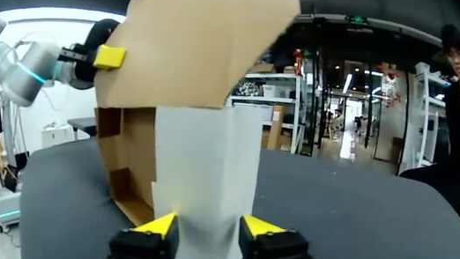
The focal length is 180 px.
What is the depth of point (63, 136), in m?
2.015
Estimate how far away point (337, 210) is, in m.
0.225
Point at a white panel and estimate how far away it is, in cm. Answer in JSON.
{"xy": [209, 165], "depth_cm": 9.0}
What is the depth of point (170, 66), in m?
0.117
